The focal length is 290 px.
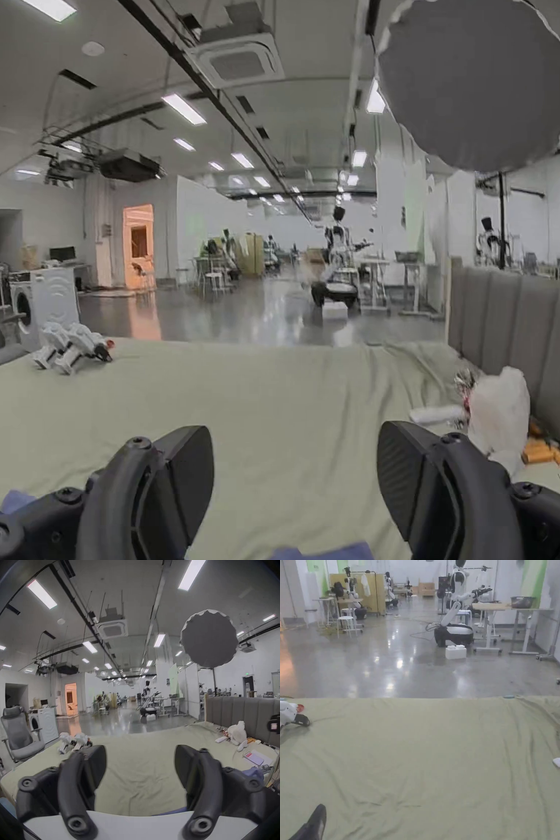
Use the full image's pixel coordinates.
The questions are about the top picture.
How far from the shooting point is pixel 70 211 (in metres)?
6.870

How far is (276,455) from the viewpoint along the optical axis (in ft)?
1.735

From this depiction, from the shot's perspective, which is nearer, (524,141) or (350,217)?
(524,141)

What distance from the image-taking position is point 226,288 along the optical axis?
21.342 feet

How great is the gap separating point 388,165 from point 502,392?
21.180ft

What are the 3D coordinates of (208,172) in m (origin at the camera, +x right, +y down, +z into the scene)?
(-2.204, -3.268, 8.269)

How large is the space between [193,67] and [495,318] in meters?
5.187

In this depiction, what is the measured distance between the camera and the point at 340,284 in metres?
4.324

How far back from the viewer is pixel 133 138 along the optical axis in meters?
7.236

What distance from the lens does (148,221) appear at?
7.722 meters

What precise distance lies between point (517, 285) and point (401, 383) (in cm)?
46.7

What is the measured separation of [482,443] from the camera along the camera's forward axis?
43.5 centimetres

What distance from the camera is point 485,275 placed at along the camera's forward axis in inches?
31.82

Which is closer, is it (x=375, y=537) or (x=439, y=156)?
(x=375, y=537)

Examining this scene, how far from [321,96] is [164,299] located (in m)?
6.362

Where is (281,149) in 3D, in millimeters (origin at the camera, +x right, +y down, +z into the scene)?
(0, -4142, 8539)

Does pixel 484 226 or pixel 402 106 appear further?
pixel 484 226
